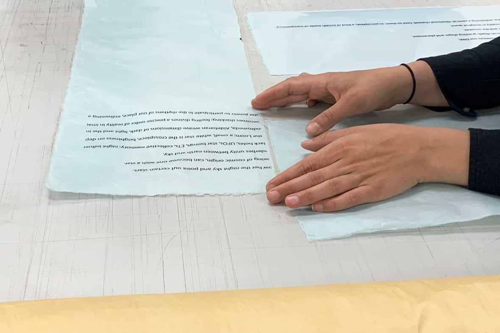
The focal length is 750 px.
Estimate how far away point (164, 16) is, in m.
1.060
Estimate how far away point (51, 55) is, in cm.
96.9
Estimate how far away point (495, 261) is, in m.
0.742
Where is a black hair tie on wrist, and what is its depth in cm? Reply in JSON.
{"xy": [413, 83], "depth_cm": 89.8}
